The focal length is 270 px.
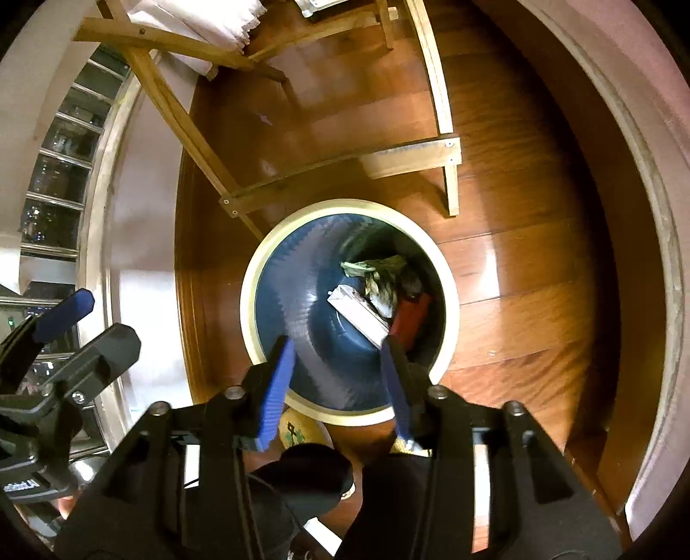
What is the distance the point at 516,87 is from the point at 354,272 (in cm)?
59.3

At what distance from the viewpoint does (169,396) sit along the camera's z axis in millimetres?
495

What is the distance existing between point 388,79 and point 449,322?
0.601 meters

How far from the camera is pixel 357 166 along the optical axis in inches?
14.35

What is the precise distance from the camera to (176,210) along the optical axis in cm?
61.2

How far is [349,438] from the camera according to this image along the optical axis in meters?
0.490

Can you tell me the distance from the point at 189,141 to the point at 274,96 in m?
0.412

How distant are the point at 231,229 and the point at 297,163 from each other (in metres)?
0.231

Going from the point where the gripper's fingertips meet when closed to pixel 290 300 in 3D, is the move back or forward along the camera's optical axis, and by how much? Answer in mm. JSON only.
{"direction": "forward", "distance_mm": 258}

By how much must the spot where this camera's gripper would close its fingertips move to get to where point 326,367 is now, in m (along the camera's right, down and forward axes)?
(-0.022, 0.110, 0.255)

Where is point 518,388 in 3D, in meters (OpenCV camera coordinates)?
(0.344, 0.226, 0.389)

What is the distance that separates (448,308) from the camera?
236mm

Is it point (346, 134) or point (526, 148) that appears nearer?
point (526, 148)

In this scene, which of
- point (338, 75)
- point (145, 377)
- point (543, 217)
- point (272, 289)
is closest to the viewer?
point (272, 289)

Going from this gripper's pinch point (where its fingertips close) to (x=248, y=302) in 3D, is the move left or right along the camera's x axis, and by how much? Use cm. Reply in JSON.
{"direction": "left", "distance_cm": 11.0}

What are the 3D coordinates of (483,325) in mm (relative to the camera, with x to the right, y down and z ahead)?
(261, 99, 426)

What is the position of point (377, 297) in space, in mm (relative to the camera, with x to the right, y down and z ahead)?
(63, 45, 446)

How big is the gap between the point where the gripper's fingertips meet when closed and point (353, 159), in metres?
0.298

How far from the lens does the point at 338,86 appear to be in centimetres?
57.2

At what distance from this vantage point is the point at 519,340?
1.306 feet

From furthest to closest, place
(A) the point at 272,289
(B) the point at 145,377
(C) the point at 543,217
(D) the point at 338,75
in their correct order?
(D) the point at 338,75
(B) the point at 145,377
(C) the point at 543,217
(A) the point at 272,289

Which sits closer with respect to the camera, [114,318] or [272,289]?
[272,289]

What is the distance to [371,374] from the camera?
15.03 inches

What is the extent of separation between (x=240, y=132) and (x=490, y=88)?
2.255ft

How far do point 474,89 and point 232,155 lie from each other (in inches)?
26.15

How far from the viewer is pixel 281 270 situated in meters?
0.346

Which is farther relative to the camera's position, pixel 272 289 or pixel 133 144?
pixel 133 144
